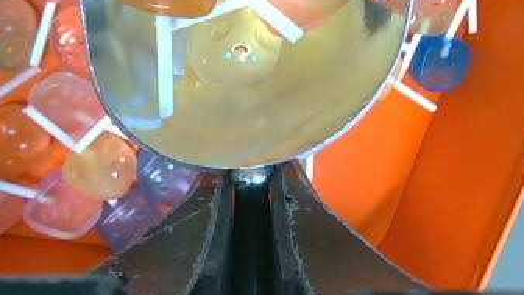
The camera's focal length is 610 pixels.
The orange tray @ (431, 186) and the shiny metal scoop @ (329, 77), which one is more close to the robot fingers?
Options: the shiny metal scoop | the orange tray
the shiny metal scoop
